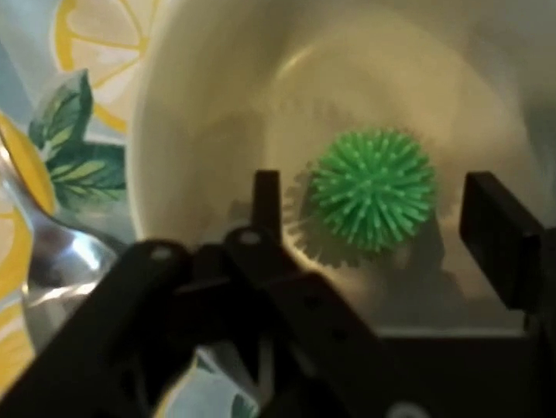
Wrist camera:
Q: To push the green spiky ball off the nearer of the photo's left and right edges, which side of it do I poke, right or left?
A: left
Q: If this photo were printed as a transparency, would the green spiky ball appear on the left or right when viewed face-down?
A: left
